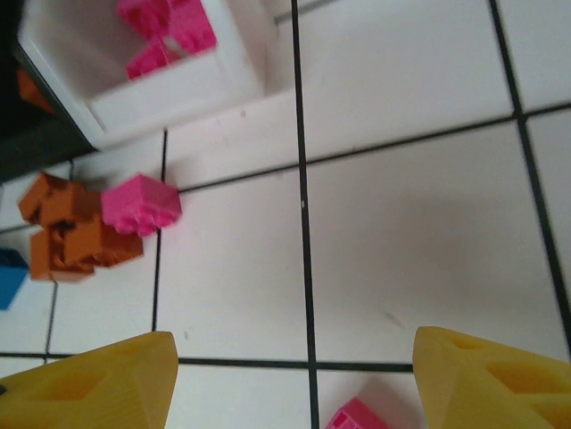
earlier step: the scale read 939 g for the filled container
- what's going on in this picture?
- a gripper with two yellow fingers is over a white tiled surface with some pink, orange and blue toy bricks and a white container holding pink ones.
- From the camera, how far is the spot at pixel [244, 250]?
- about 19.2cm
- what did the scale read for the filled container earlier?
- 939 g
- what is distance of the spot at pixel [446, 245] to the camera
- about 14.8cm
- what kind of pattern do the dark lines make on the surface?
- a grid of squares
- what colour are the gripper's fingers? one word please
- yellow
